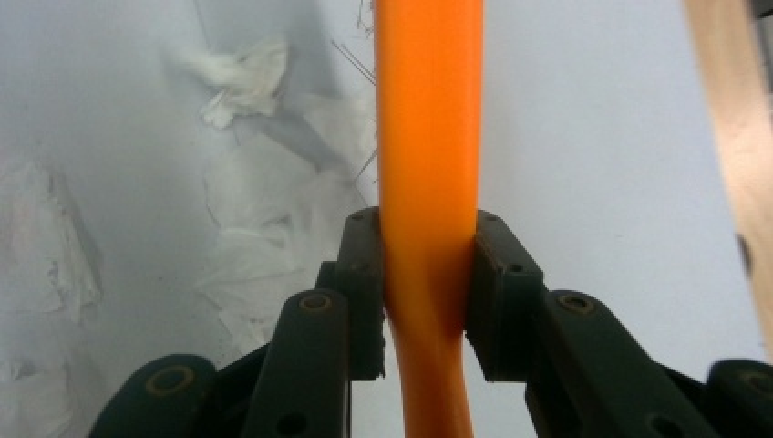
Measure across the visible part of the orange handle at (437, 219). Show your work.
Actual size: about 2.1 cm
Edges: (381, 219), (474, 219)
Size in the image = 474 - 381 = 93 px
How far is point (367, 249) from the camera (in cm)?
8.4
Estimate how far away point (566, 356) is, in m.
0.060
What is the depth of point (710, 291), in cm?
26.5
